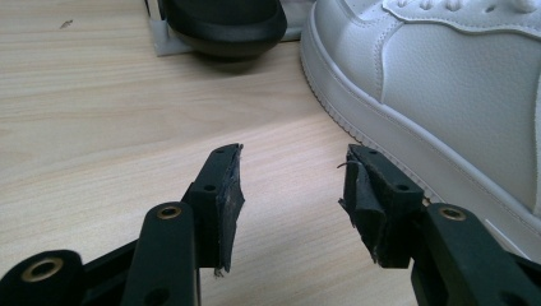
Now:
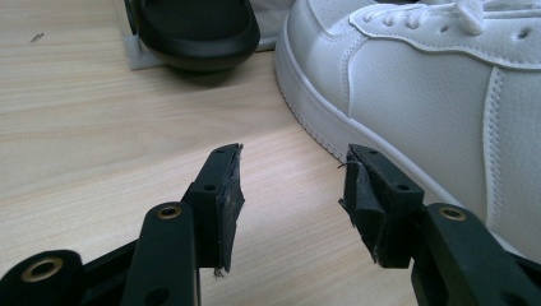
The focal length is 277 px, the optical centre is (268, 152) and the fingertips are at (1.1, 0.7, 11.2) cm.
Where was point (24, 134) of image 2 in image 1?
[56, 114]
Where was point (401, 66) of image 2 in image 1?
[440, 49]
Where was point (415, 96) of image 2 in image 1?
[455, 79]
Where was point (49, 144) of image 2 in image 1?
[80, 124]
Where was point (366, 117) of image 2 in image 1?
[400, 103]
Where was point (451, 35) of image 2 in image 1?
[498, 14]
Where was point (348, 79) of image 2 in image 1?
[382, 64]
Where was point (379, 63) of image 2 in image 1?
[416, 47]
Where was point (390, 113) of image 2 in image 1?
[427, 98]
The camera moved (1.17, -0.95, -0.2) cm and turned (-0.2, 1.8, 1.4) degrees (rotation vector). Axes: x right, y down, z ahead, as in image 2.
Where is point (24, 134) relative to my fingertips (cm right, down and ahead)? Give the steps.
In image 1: (56, 114)
Lens distortion: small
Corrected for the turn = (56, 114) rotated by (0.2, -1.8, -1.4) degrees = (41, 117)
Disparity in x = 41 - 24 = 17 px
Pixels from centre = 41 - 268 = -227 px
Depth = (focal length * move right - pixels from centre * move ahead) / disparity = (277 * 1.17 - (-227) * (-0.2)) / 17 = (324.09 - 45.4) / 17 = 278.69 / 17 = 16.4 cm
Right of the camera: about -14.6 cm
Down from the camera: about -1.1 cm
From the fingertips = (right, down, depth) - fingertips = (-14.6, -1.1, 16.4) - (1.1, 0.7, 11.2) = (-15.7, -1.8, 5.2) cm
Between the fingers? no
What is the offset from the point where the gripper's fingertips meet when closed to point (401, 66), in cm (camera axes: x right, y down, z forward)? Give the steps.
In image 1: (440, 49)
Lens distortion: small
Corrected for the turn = (440, 49) rotated by (0.2, -1.8, -1.4) degrees = (426, 46)
Disparity in x = 426 - 401 = 25 px
Pixels from centre = 426 - 268 = 158 px
Depth = (focal length * move right - pixels from centre * move ahead) / disparity = (277 * 1.17 - 158 * (-0.2)) / 25 = (324.09 - (-31.6)) / 25 = 355.69 / 25 = 14.2 cm
Right of the camera = (x - centre x) * depth / focal length = (401 - 268) * 14.2 / 277 = 6.8 cm
Down from the camera = (y - centre y) * depth / focal length = (66 - 152) * 14.2 / 277 = -4.4 cm
From the fingertips = (right, down, depth) - fingertips = (6.8, -4.4, 14.2) - (1.1, 0.7, 11.2) = (5.7, -5.1, 3.0) cm
Between the fingers? no
